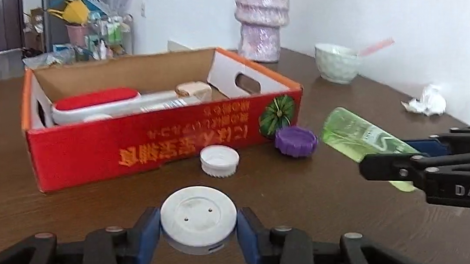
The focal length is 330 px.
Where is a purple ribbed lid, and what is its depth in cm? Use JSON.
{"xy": [292, 140], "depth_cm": 37.8}
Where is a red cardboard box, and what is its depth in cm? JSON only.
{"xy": [253, 101], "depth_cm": 36.7}
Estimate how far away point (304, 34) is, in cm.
90.8
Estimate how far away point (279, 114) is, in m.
0.396
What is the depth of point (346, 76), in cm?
65.9
